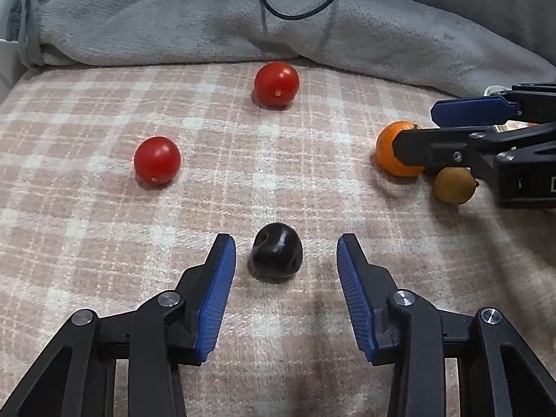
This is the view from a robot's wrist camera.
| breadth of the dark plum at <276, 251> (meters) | 0.023 |
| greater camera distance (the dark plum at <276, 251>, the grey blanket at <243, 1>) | grey blanket |
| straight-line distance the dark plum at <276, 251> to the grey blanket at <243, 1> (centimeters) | 19.0 |
